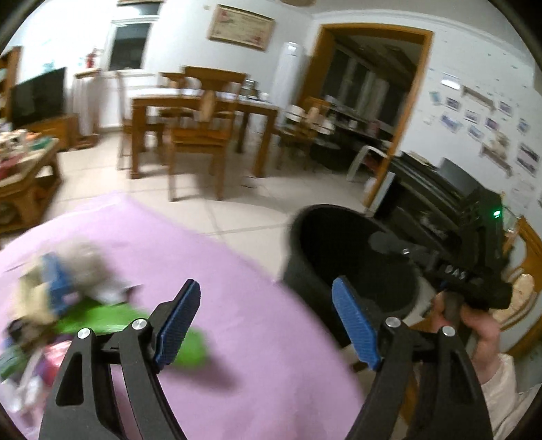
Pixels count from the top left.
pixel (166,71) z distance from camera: 236.2 centimetres
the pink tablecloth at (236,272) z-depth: 23.8 centimetres
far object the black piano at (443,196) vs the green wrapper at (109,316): the black piano
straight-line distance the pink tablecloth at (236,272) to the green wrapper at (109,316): 14.9 centimetres
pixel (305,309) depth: 21.4 centimetres
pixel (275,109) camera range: 180.9 centimetres
